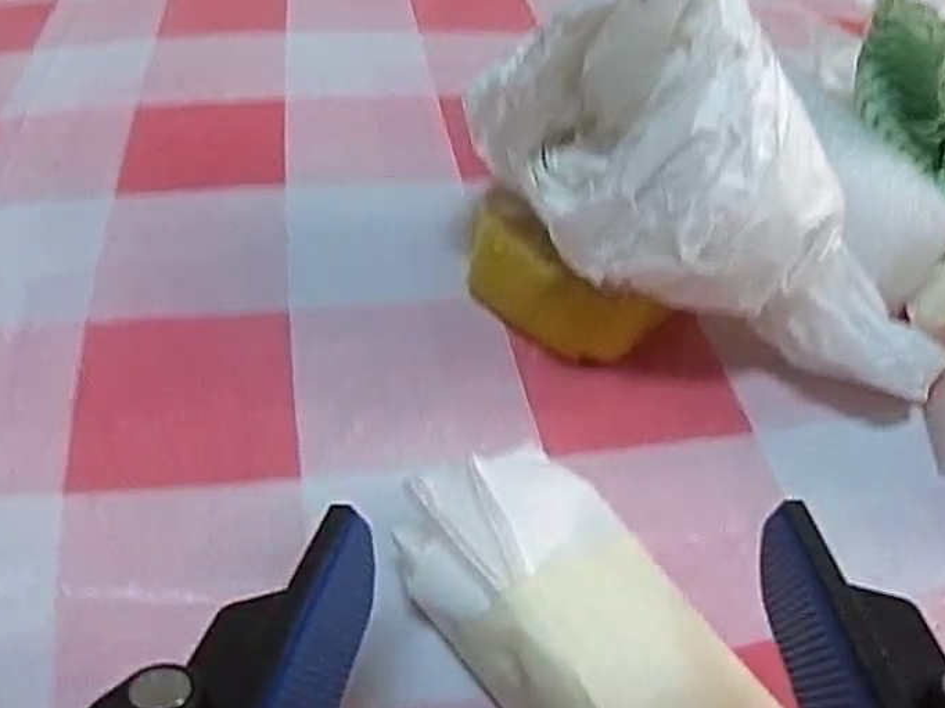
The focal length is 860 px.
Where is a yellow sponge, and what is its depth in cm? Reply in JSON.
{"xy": [514, 280], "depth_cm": 22.0}
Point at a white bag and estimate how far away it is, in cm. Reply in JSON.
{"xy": [645, 124], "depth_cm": 17.7}
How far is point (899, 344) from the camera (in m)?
0.213
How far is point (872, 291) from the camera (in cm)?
22.4
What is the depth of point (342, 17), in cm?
35.2
